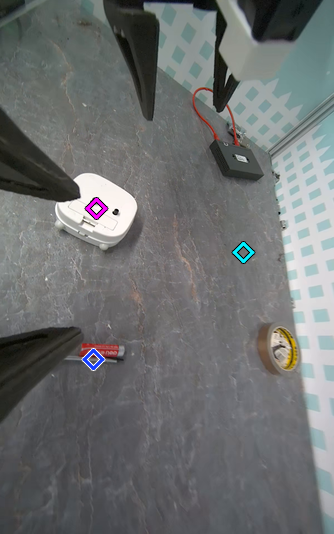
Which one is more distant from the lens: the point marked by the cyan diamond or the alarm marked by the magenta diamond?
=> Looks like the point marked by the cyan diamond.
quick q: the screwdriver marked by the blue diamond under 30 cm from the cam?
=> yes
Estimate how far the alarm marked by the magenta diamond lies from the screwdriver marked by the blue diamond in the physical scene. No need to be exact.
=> Just about 20 cm.
